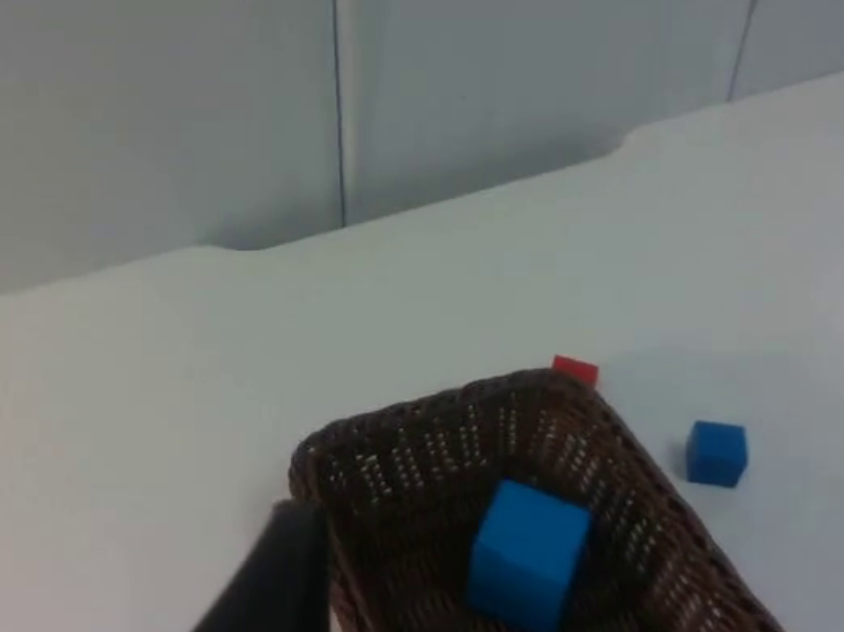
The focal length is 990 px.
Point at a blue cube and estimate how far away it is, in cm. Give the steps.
Pixel: (527, 550)
Edge pixels: (505, 620), (544, 493)
Span in pixels = √((544 - 505)² + (620 - 493)²) = 133 px
Real span ≈ 7.0 cm
Depth = focal length × real span / span in pixels = 990 × 7.0 / 133 = 52.1 cm
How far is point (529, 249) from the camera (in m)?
0.808
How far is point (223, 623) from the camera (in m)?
0.115
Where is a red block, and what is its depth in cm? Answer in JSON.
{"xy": [578, 369], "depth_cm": 65.5}
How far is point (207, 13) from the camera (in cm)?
69.3
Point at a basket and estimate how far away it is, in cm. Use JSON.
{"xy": [401, 477], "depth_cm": 58.6}
